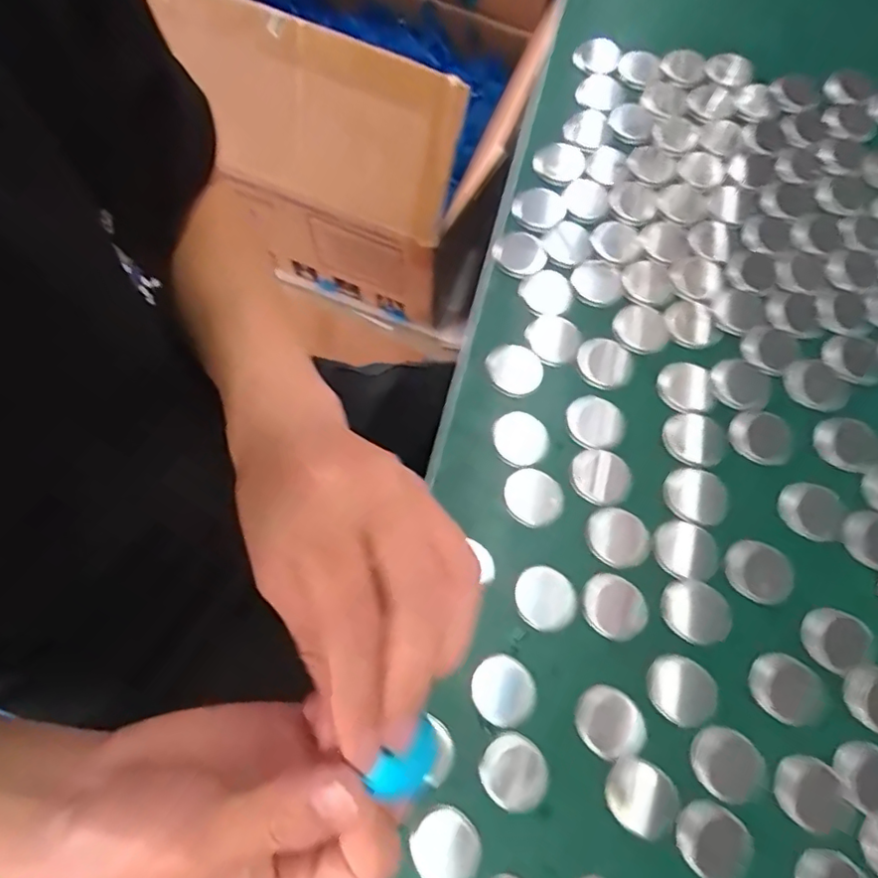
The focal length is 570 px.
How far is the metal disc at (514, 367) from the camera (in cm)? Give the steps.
Edge pixels: (486, 370), (543, 370)
True size ≈ 3.4 cm
Size in pixels = 543 − 486 = 57 px
Depth = focal length × true size ÷ size in pixels = 570 × 3.4 ÷ 57 = 34.0 cm
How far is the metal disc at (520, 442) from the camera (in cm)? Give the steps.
Edge pixels: (492, 439), (549, 439)
True size ≈ 3.2 cm
Size in pixels = 549 − 492 = 57 px
Depth = focal length × true size ÷ size in pixels = 570 × 3.2 ÷ 57 = 32.0 cm
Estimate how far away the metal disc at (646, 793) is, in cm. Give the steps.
Edge pixels: (641, 759), (642, 839)
True size ≈ 3.8 cm
Size in pixels = √((642 − 641)² + (839 − 759)²) = 80 px
Depth = focal length × true size ÷ size in pixels = 570 × 3.8 ÷ 80 = 27.1 cm
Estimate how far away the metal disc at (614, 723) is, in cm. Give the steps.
Edge pixels: (609, 686), (609, 761)
True size ≈ 3.7 cm
Size in pixels = 761 − 686 = 75 px
Depth = focal length × true size ÷ size in pixels = 570 × 3.7 ÷ 75 = 28.1 cm
